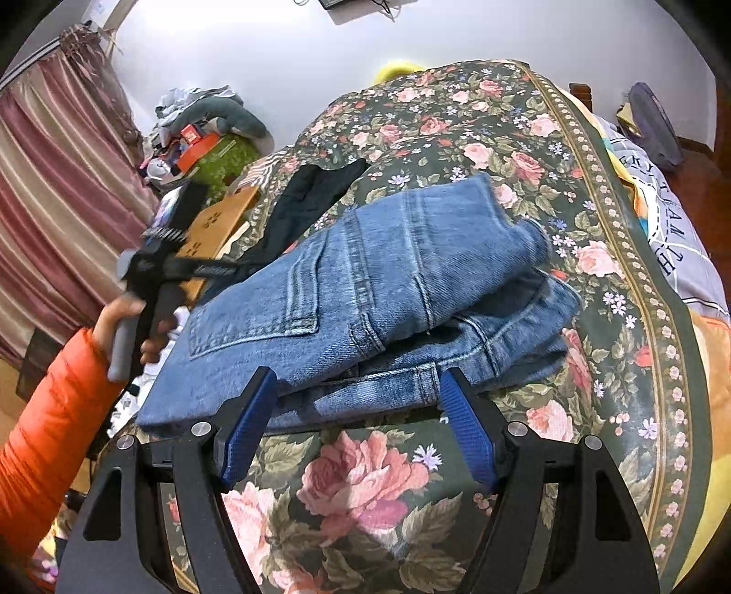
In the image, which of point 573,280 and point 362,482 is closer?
point 362,482

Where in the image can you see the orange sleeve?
(50, 411)

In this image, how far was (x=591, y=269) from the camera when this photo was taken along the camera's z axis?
21.1 centimetres

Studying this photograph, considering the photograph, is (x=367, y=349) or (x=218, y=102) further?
(x=218, y=102)

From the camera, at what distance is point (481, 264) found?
12.3 cm

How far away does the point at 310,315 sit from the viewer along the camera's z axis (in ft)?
0.464

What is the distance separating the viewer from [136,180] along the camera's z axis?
1.312 metres

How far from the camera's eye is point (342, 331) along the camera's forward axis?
0.130 metres

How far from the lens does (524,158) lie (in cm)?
29.7

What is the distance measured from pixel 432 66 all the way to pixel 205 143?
1.266 meters

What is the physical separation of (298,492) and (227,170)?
65.57 inches

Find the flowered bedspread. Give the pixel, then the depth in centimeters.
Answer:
(526,151), 30.7 centimeters

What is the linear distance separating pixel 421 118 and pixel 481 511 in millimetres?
662

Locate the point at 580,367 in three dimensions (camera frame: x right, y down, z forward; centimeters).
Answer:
(15.7, 4.5, 14.9)

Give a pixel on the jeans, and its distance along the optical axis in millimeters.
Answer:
[366, 311], 130 millimeters

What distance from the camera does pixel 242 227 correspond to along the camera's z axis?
0.604 metres

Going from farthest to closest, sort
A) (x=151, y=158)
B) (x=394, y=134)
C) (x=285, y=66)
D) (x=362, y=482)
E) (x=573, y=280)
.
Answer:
1. (x=151, y=158)
2. (x=285, y=66)
3. (x=394, y=134)
4. (x=573, y=280)
5. (x=362, y=482)

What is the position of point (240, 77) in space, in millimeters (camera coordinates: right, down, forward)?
(-675, -1303, 1136)

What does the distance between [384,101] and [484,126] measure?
344 mm

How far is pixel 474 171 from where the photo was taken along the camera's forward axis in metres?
0.302
